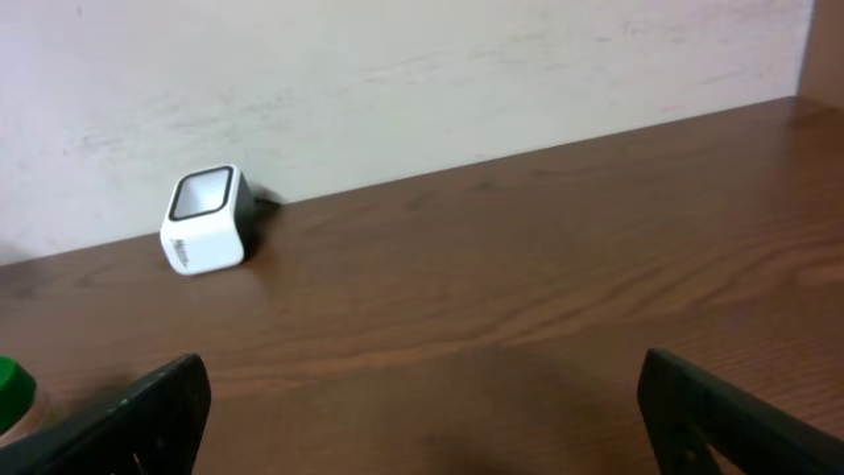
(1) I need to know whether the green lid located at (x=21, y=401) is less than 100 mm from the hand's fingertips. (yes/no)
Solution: No.
